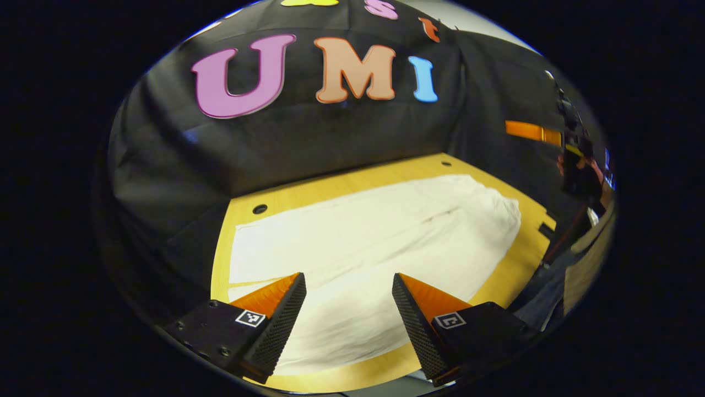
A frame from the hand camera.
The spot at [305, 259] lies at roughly 36.2 centimetres from the camera.
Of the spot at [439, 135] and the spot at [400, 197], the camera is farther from the spot at [439, 135].
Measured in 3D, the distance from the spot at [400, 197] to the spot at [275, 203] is 41.5 centimetres.
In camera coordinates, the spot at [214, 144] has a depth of 41.3 centimetres.
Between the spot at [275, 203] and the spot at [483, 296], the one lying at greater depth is the spot at [275, 203].
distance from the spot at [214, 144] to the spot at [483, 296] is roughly 82.9 centimetres
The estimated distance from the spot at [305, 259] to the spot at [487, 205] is 51.5 centimetres.
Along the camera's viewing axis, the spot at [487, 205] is 40.4 centimetres out.
